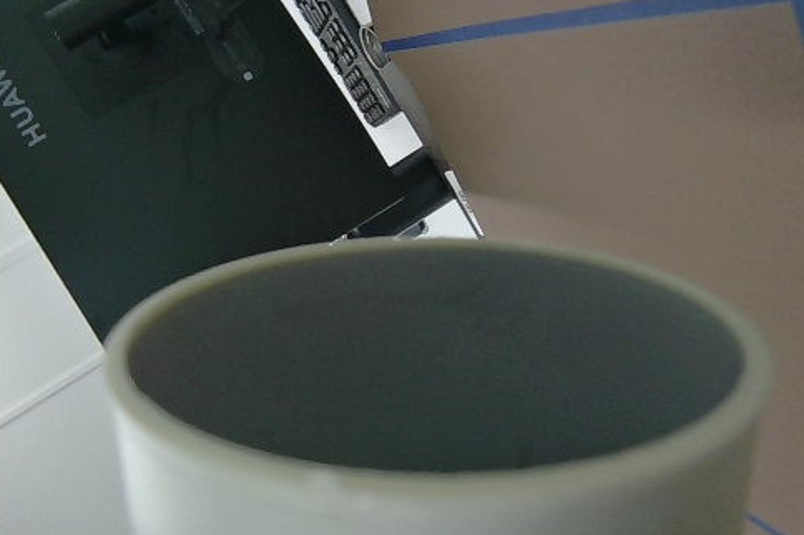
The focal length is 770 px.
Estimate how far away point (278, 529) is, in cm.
7.4
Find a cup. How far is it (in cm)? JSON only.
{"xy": [417, 446], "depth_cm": 14.4}
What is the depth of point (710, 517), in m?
0.086
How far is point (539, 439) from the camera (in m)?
0.140
